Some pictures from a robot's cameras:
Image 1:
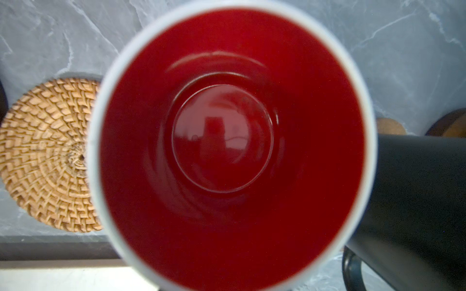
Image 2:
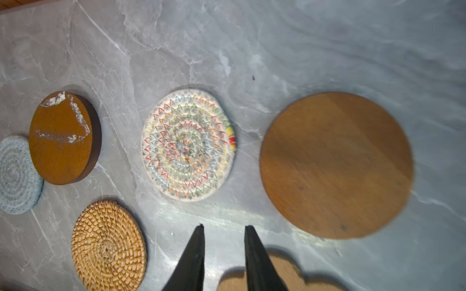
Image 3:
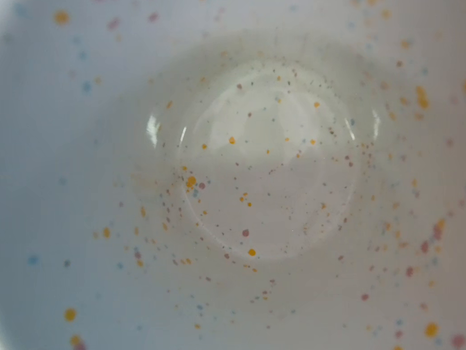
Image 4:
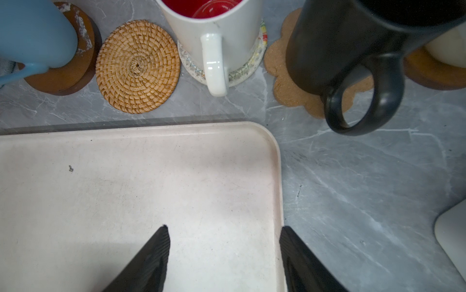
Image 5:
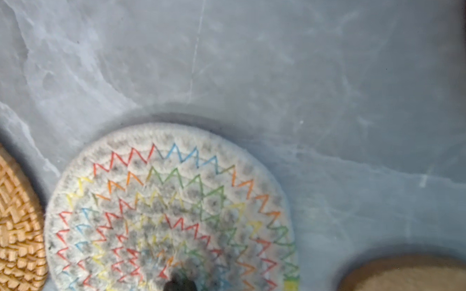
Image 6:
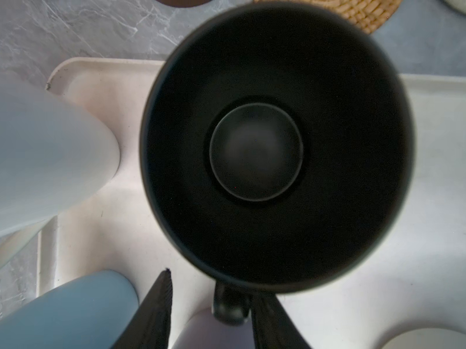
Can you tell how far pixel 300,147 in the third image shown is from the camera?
The camera is 122 millimetres from pixel 300,147 in the third image shown.

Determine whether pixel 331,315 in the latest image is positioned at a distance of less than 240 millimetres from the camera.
Yes.

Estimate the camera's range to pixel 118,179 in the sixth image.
That's 166 millimetres.

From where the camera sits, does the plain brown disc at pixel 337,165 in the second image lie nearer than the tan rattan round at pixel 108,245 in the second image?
Yes.

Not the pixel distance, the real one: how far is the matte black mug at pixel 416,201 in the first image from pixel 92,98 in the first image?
Somewhere around 188 millimetres.

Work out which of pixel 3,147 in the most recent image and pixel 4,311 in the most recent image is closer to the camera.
Going with pixel 3,147 in the most recent image.

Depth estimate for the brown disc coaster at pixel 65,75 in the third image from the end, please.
Approximately 202 millimetres.

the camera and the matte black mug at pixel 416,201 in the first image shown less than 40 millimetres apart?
No.

